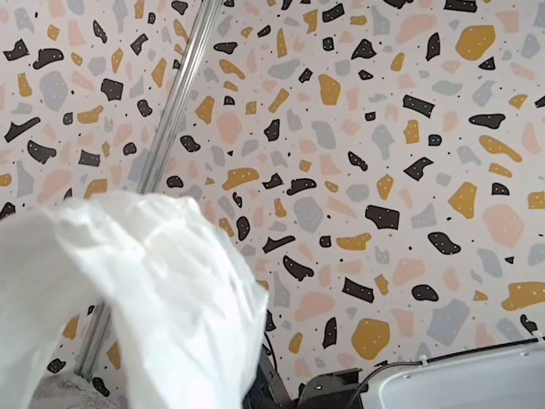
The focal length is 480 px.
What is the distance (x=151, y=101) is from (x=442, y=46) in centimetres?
53.9

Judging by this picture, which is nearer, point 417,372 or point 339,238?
point 417,372

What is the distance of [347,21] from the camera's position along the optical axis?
2.957 ft

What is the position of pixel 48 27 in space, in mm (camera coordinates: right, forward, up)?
(-332, 653, 244)

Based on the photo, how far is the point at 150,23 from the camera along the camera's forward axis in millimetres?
837

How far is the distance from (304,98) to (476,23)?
31.2cm

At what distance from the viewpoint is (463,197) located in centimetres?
82.7

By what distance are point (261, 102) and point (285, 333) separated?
0.404 metres

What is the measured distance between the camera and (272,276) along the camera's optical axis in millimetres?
901

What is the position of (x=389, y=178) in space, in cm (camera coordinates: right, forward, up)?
(19.7, 86.4, 4.4)

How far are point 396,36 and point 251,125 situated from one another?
0.304 m

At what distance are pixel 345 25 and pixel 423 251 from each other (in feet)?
1.327

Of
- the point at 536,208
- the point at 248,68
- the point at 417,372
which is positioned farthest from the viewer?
the point at 248,68

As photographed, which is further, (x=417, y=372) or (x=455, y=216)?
(x=455, y=216)

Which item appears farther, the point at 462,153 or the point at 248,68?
the point at 248,68

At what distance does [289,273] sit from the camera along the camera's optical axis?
0.893 meters

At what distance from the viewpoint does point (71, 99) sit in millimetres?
735

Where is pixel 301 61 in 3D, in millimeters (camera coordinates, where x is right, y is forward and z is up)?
(51, 916, 258)

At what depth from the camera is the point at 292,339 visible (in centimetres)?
87.9

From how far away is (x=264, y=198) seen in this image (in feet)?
3.010

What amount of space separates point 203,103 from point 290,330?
1.444ft

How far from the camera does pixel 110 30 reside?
0.758 m

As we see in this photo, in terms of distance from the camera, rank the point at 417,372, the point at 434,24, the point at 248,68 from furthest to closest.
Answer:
the point at 248,68, the point at 434,24, the point at 417,372
